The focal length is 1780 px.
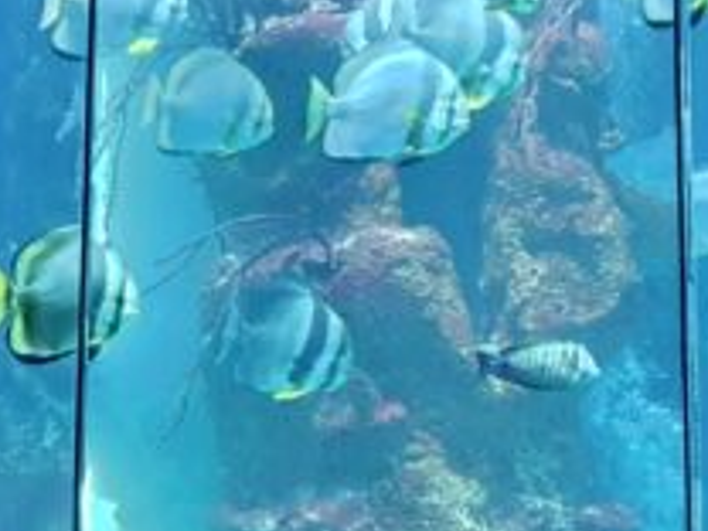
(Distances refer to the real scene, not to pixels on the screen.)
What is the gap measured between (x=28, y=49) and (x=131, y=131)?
310 inches

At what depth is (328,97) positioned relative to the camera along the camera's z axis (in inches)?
253

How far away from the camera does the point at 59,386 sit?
1761cm

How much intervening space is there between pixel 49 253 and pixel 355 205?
7.12 metres

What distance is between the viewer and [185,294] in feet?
45.5

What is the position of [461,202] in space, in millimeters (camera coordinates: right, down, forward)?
(694, -416, 12318)

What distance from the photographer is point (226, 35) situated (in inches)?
457

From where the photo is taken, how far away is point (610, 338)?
12.2 m

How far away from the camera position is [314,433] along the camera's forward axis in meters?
11.6

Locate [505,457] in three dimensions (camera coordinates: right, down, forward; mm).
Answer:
(932, 1212, 11467)

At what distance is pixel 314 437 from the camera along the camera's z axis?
11610 mm

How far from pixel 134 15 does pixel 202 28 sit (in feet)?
14.7

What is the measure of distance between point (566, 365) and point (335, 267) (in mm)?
5078

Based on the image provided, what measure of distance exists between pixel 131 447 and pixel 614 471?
4650 mm

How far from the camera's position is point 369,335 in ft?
36.9

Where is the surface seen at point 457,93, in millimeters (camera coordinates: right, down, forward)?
(342, -586, 6322)

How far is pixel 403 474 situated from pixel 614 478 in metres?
1.66

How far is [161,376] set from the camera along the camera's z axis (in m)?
14.7
